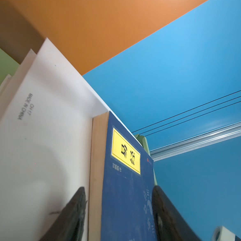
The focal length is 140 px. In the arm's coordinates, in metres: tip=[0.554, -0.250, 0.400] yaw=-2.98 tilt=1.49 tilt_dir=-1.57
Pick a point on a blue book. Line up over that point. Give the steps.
Blue book: at (124, 186)
Going straight down, the gripper lands at: (76, 207)
Gap right in the image ≈ 0.044 m
Gap up in the image ≈ 0.029 m
Image right, in the arm's axes = (cos(yaw), sin(yaw)) = (cos(-2.98), sin(-2.98)) = (-0.987, -0.161)
Image up, in the arm's axes = (-sin(yaw), cos(yaw)) = (0.161, -0.987)
Move = gap right × image right + gap up × image up = 0.044 × (-0.987, -0.161) + 0.029 × (0.161, -0.987) = (-0.039, -0.036) m
New position = tip + move = (0.554, -0.250) + (-0.039, -0.036) = (0.515, -0.286) m
Distance to move = √((-0.039)² + (-0.036)²) = 0.053 m
Lined up before moving (within 0.02 m)? 0.053 ≥ 0.02, so no
